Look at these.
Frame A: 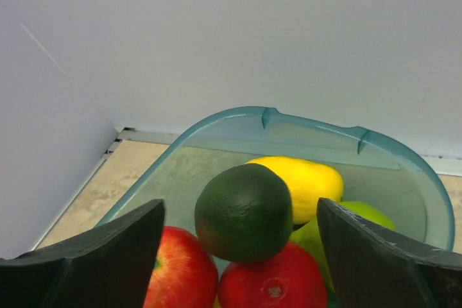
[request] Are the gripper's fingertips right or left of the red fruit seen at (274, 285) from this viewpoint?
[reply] Left
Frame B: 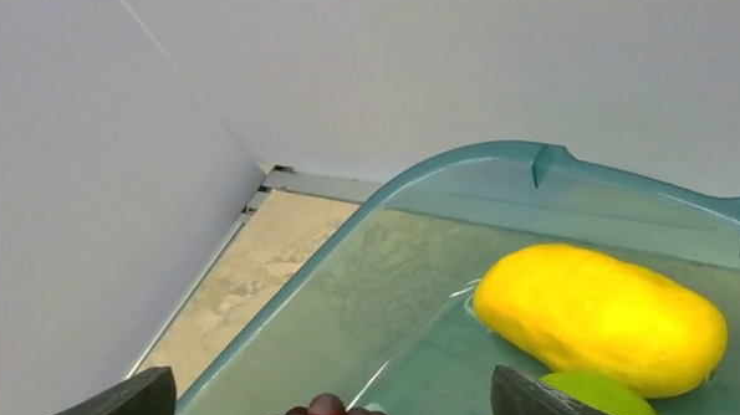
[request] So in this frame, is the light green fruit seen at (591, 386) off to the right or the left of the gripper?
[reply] Right
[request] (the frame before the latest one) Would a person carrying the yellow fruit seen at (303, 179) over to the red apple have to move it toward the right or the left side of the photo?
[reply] Left
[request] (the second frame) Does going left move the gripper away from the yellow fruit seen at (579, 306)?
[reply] Yes
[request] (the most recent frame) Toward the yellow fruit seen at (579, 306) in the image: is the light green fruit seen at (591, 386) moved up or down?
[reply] Up
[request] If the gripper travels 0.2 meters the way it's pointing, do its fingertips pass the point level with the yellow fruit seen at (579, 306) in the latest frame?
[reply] Yes
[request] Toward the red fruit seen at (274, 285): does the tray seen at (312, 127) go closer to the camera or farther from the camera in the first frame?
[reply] Closer
